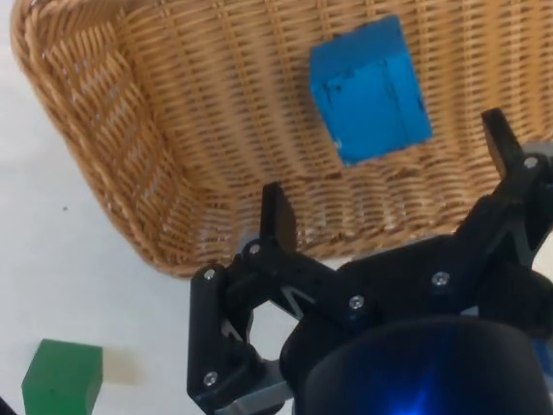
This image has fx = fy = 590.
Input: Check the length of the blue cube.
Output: 68 millimetres.
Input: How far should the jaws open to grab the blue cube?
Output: 48 millimetres.
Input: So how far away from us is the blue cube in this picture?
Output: 280 millimetres.
